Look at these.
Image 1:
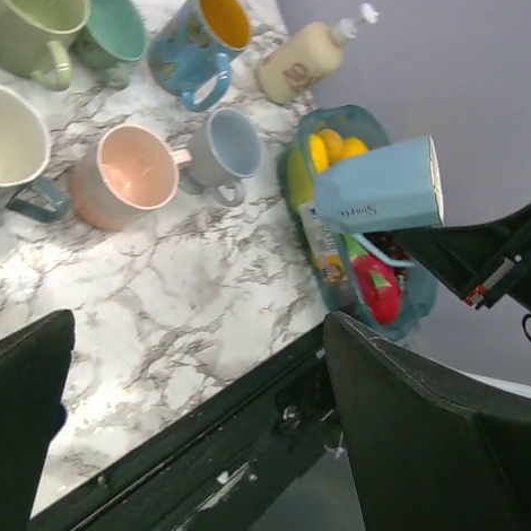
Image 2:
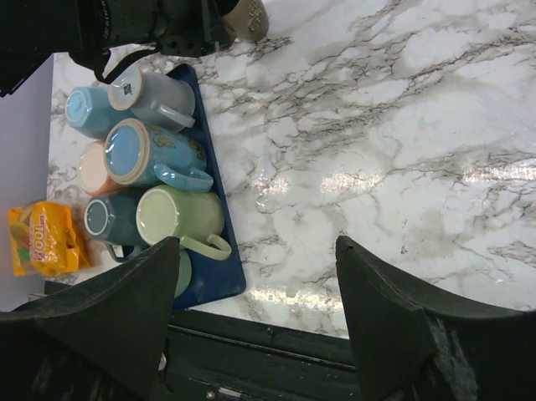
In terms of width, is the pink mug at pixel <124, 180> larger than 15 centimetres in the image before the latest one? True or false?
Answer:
False.
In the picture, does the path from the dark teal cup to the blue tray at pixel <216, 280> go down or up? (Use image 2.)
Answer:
Down.
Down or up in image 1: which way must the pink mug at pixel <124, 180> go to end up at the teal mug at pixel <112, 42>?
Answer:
Up.
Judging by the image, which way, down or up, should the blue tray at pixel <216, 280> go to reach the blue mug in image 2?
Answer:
Up.
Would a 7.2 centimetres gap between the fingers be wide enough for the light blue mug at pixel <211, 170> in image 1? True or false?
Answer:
False.
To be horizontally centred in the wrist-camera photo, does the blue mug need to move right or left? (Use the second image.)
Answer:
Right.
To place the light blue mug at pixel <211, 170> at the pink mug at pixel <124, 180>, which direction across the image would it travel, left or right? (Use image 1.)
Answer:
Left.
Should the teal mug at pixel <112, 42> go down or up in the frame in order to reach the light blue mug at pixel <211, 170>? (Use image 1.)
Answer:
Down.
